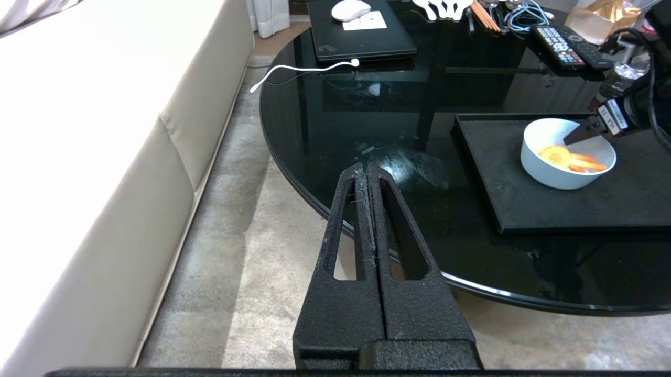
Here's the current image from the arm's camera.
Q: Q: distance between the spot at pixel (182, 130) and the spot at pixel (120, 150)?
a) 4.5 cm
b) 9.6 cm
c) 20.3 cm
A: c
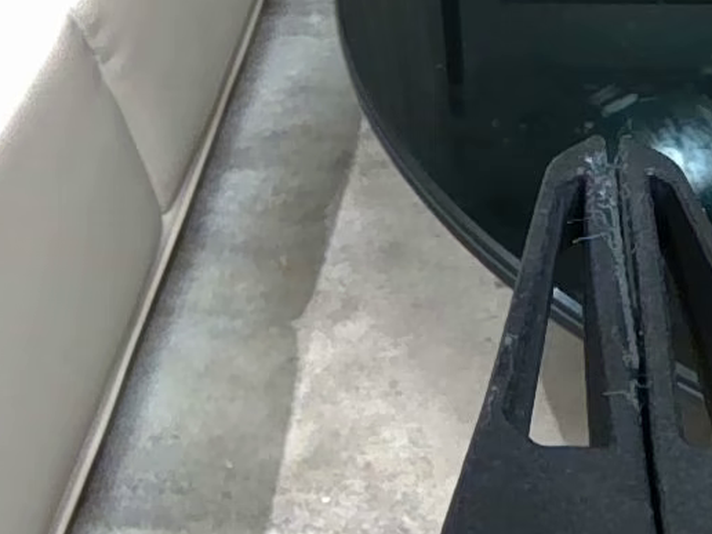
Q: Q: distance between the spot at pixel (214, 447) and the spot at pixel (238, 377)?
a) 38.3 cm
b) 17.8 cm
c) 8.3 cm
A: c
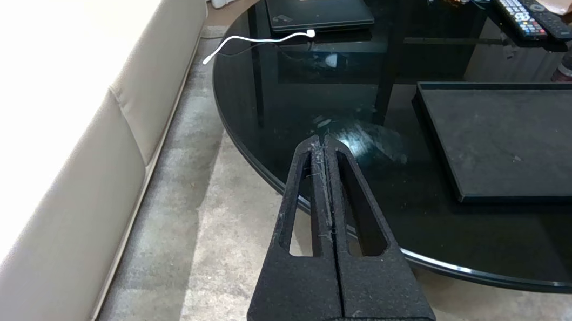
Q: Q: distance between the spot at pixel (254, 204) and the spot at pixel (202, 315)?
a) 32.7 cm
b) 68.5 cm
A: a
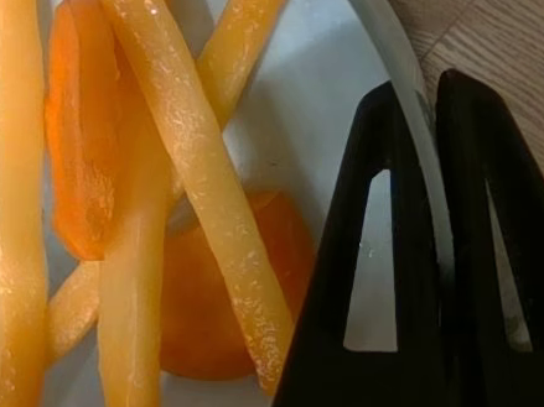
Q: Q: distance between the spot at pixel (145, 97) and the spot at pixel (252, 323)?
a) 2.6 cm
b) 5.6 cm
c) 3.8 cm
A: c
